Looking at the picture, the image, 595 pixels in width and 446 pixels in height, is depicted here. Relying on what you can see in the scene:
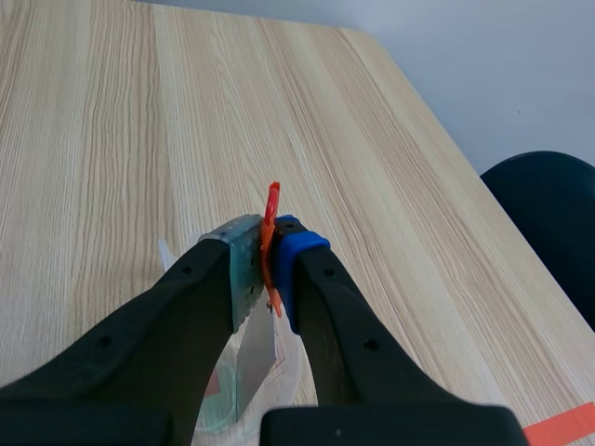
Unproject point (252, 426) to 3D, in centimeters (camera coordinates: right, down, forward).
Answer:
(-3.4, 13.7, 24.1)

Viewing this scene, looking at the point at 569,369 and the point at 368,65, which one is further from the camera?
the point at 368,65

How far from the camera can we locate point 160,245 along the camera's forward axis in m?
0.305

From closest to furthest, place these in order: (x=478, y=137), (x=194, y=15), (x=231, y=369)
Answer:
(x=231, y=369) < (x=194, y=15) < (x=478, y=137)

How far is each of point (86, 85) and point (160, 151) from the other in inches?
5.18

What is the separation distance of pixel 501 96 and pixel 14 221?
2.460 ft

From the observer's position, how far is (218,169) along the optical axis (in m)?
0.375

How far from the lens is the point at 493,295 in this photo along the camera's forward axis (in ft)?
1.193

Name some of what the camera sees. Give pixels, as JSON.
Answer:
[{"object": "orange-red clip", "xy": [271, 199]}]

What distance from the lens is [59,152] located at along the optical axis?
0.338 metres

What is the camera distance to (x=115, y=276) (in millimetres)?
280

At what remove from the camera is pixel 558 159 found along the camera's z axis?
1.450 feet

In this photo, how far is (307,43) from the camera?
0.590 m

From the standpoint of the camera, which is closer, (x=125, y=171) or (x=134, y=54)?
(x=125, y=171)

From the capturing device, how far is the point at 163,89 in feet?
1.414

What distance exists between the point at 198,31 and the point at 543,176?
20.12 inches

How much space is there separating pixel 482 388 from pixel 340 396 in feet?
0.964

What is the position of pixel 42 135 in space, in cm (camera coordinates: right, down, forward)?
(-25.1, -8.3, 34.6)
